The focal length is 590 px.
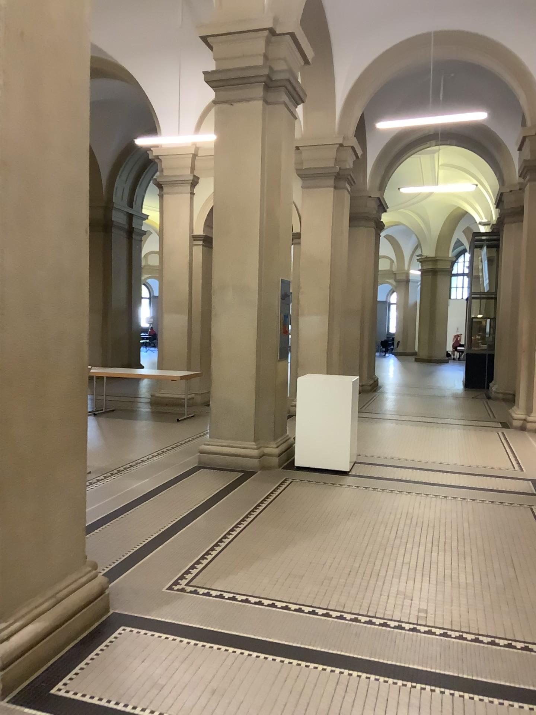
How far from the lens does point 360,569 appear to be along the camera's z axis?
3.78 m

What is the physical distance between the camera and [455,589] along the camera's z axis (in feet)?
11.6

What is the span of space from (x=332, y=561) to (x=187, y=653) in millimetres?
1357

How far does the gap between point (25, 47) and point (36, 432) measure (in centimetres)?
168

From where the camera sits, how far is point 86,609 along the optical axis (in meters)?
2.99

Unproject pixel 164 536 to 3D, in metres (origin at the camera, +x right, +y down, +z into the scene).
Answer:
(-0.72, 1.32, 4.20)

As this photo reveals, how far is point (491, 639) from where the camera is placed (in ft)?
9.77

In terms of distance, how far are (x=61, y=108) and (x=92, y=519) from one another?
9.61 ft

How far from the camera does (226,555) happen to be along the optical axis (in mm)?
3926

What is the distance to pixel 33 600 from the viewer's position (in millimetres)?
2682

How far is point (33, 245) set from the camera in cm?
263

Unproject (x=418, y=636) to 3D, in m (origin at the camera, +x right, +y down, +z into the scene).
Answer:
(0.77, 1.45, 2.99)

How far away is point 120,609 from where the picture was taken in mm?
3205

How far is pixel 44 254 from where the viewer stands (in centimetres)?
270

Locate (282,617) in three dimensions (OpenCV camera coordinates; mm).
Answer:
(81, 1427, 3164)
